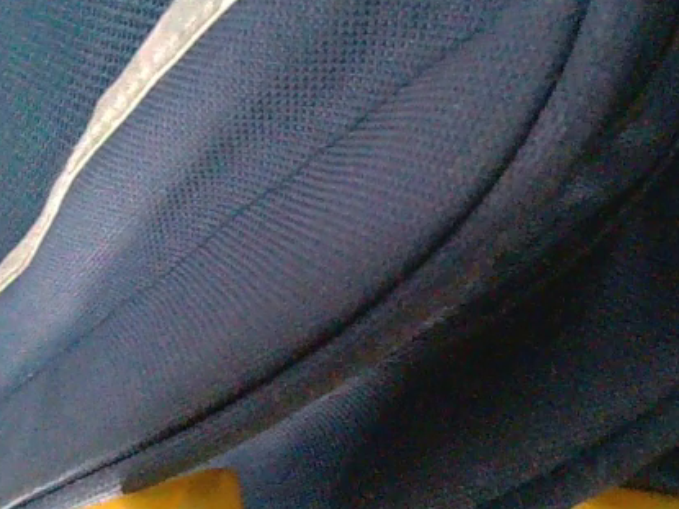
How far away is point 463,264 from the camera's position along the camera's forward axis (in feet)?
0.226

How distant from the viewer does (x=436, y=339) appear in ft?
0.264

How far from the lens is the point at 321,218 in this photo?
7.9 centimetres

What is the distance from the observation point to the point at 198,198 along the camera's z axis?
9.7cm

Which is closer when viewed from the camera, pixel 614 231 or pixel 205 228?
pixel 614 231

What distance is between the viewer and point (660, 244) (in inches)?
2.76

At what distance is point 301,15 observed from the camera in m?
0.081

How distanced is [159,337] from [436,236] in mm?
50

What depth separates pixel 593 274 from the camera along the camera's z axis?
0.073 m

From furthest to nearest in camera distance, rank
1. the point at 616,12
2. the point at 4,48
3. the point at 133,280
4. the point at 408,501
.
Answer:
the point at 4,48
the point at 133,280
the point at 408,501
the point at 616,12

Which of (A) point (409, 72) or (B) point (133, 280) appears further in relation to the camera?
(B) point (133, 280)

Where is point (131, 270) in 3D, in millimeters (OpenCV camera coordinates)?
(-34, 3, 110)

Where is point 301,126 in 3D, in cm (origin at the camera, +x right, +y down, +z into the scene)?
(-0.5, -1.6, 8.3)

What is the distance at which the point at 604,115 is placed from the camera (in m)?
0.061

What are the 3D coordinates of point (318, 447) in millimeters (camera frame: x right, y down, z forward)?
(-3, 27, 89)

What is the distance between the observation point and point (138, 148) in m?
0.107

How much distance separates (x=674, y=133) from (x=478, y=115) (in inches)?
0.86

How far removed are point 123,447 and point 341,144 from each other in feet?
0.181

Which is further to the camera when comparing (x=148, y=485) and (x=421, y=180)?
(x=148, y=485)

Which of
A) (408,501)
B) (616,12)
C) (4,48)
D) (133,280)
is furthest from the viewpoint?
(4,48)

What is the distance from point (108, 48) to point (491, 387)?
0.086m
